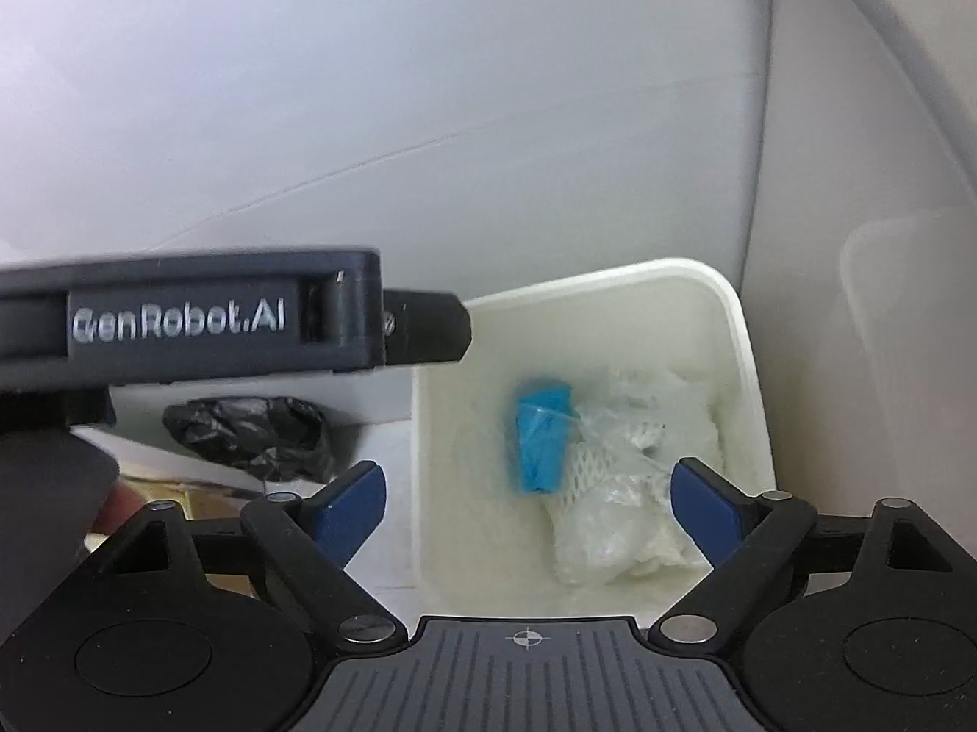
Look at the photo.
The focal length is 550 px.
**what length is the blue wrapper
Report lengths in centimetres. A rough figure will do.**
10

**Would the blue wrapper go between two walls 4 cm apart? (yes/no)**
No.

**What distance is the blue wrapper from the camera at (centimetres)? A rough figure will do.**
50

